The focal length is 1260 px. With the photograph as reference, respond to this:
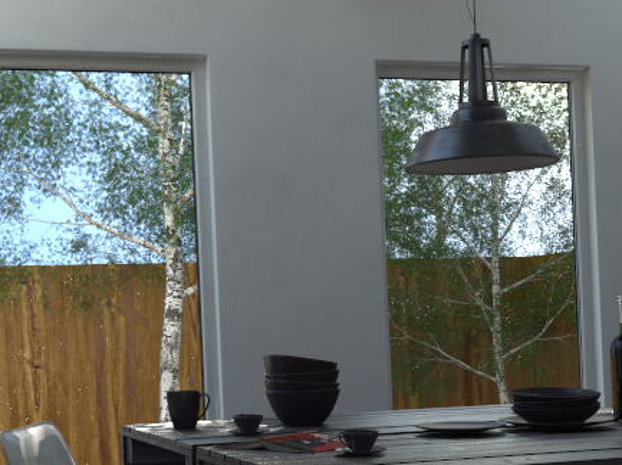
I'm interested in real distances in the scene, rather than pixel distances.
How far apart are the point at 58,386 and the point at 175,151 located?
1.02 meters

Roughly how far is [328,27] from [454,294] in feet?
3.91

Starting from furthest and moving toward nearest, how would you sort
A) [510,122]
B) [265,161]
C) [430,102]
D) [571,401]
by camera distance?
1. [430,102]
2. [265,161]
3. [510,122]
4. [571,401]

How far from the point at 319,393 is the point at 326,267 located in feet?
4.49

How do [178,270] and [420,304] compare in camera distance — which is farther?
[420,304]

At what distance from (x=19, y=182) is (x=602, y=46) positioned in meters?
2.53

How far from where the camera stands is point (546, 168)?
214 inches

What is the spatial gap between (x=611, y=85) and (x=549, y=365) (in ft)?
3.96

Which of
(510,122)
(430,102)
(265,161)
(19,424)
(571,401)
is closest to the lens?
(571,401)

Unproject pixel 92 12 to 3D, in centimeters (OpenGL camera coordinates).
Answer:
(-81, 82, -469)

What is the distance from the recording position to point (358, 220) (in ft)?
16.5

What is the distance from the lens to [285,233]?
4901 mm

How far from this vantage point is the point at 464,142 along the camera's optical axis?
11.3ft

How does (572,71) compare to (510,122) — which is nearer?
(510,122)

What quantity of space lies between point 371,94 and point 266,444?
2386 mm

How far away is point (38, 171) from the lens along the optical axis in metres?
4.65

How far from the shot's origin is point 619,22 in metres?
5.55

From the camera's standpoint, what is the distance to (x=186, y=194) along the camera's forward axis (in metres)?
4.86

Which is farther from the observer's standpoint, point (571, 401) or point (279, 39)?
point (279, 39)

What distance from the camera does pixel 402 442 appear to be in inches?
121

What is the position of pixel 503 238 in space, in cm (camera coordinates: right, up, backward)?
(79, -3, -534)

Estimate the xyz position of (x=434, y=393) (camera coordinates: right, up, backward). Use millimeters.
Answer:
(491, -662, -5169)

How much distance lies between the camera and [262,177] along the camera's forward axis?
4.88 m
